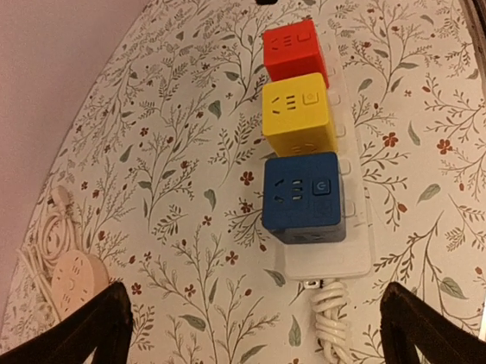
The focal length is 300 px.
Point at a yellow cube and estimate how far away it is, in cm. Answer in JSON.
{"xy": [298, 122], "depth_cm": 24.5}
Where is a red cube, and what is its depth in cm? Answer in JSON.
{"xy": [293, 53], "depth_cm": 28.4}
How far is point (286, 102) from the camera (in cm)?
25.9
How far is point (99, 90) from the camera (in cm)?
54.9
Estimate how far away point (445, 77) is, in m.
0.310
